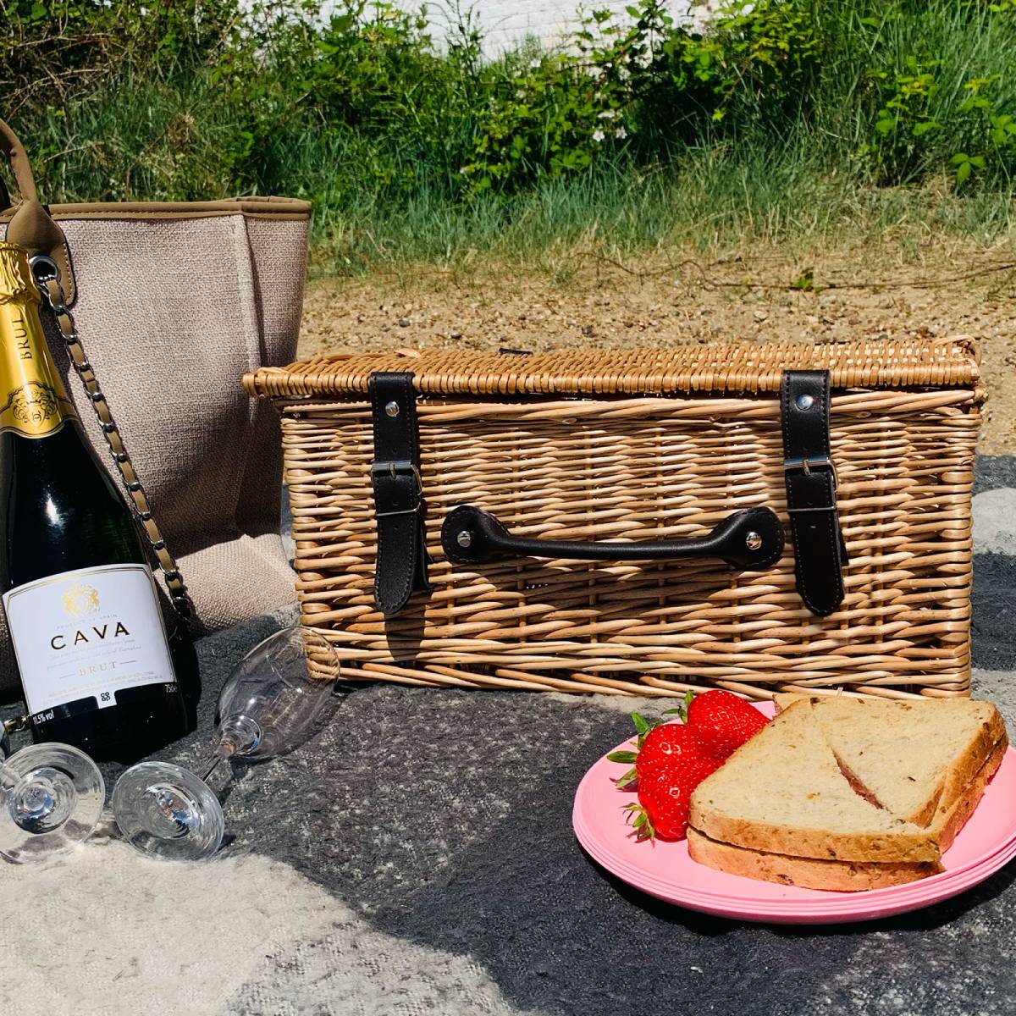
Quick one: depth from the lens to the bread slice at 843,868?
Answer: About 708 mm.
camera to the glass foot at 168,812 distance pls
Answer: About 782 mm.
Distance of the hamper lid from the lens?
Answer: About 906 mm.
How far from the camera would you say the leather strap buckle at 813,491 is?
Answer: About 873 mm.
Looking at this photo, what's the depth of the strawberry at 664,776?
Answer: About 761 mm.
